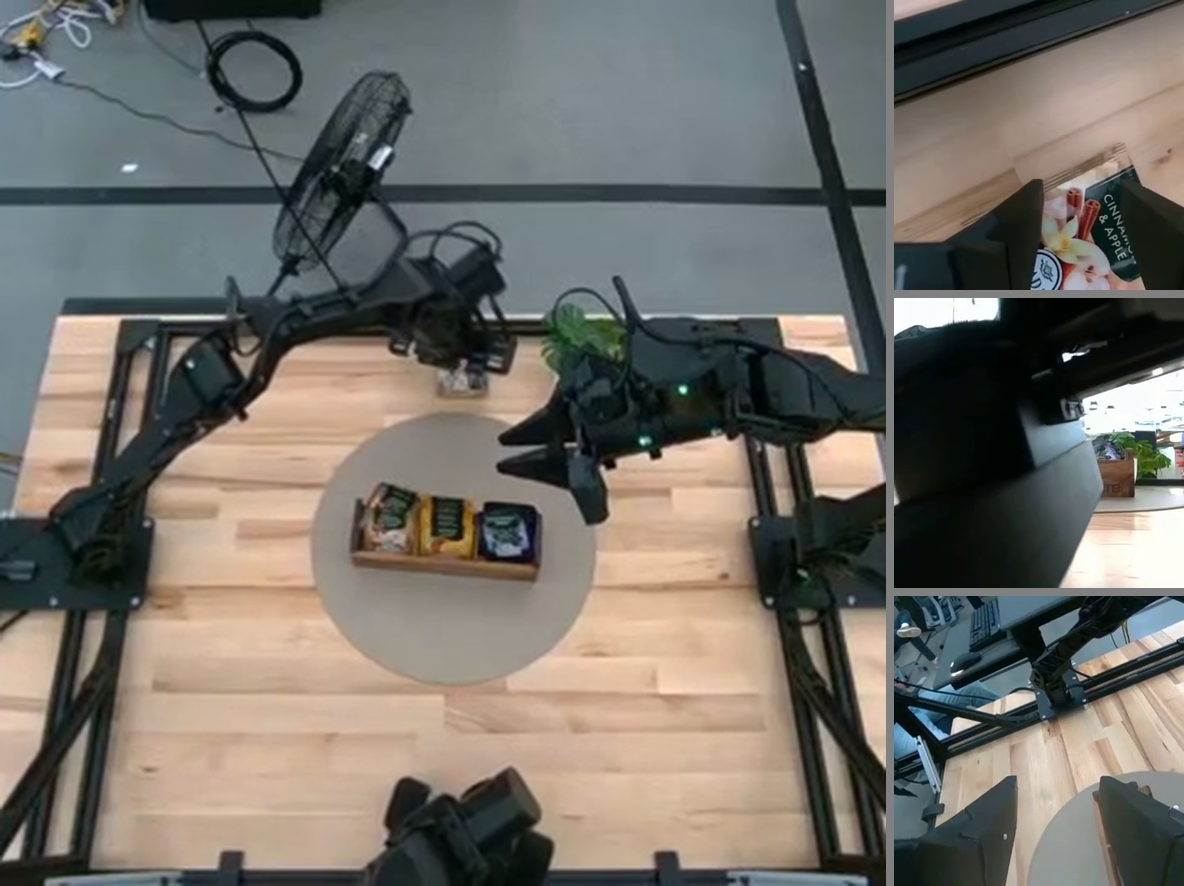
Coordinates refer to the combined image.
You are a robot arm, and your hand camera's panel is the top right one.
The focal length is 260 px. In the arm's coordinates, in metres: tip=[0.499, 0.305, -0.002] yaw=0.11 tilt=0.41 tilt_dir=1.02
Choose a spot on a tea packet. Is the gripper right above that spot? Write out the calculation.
Tea packet: at (1090, 216)
Going straight down, the gripper lands at: (1082, 192)
Offset right in the picture: about 0.002 m
Offset up in the picture: about -0.009 m
Picture right, in the arm's axes = (cos(yaw), sin(yaw)) = (cos(0.11), sin(0.11)) = (0.994, 0.110)
Picture up, in the arm's axes = (-sin(yaw), cos(yaw)) = (-0.110, 0.994)
Move = offset right * picture right + offset up * picture up = 0.002 * (0.994, 0.110) + (-0.009) * (-0.110, 0.994) = (0.003, -0.009) m
Target = tip + move = (0.499, 0.305) + (0.003, -0.009) = (0.502, 0.296) m
Distance to move = sqrt(0.003^2 + (-0.009)^2) = 0.009 m
Lined up (within 0.02 m)? 0.009 < 0.02, so yes
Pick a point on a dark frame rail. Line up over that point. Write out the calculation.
Dark frame rail: at (960, 56)
Going straight down, the gripper lands at: (1082, 192)
Offset right in the picture: about -0.047 m
Offset up in the picture: about 0.050 m
Picture right, in the arm's axes = (cos(yaw), sin(yaw)) = (cos(0.11), sin(0.11)) = (0.994, 0.110)
Picture up, in the arm's axes = (-sin(yaw), cos(yaw)) = (-0.110, 0.994)
Move = offset right * picture right + offset up * picture up = -0.047 * (0.994, 0.110) + 0.050 * (-0.110, 0.994) = (-0.052, 0.045) m
Target = tip + move = (0.499, 0.305) + (-0.052, 0.045) = (0.447, 0.350) m
Distance to move = sqrt((-0.052)^2 + 0.045^2) = 0.069 m
Lined up to begin with (within 0.02 m)? 0.069 >= 0.02, so no
